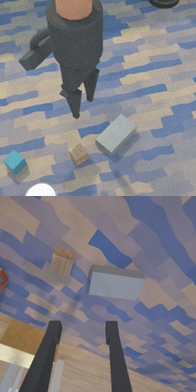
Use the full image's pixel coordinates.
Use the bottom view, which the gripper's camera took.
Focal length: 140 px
Of the spot at pixel 27,295 and the block @ 115,282, the shallower in depth is the block @ 115,282.
The range from the camera to the spot at pixel 17,289 is 25.6 cm.
Of the pair the spot at pixel 49,255 and the spot at pixel 72,325, the one farther out is the spot at pixel 72,325.
The spot at pixel 85,261 sits 21.7 cm from the camera.
Depth comparison of the spot at pixel 80,314 and the spot at pixel 15,386: the farther is the spot at pixel 15,386.
Between the spot at pixel 27,295 and the block @ 115,282, the distance is 17.4 cm.
